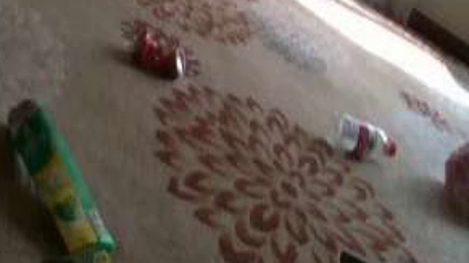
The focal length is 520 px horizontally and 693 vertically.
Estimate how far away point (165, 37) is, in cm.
129.8
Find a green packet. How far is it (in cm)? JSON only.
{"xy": [41, 149], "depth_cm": 69.7}
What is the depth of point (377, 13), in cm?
317.7
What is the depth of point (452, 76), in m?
2.694
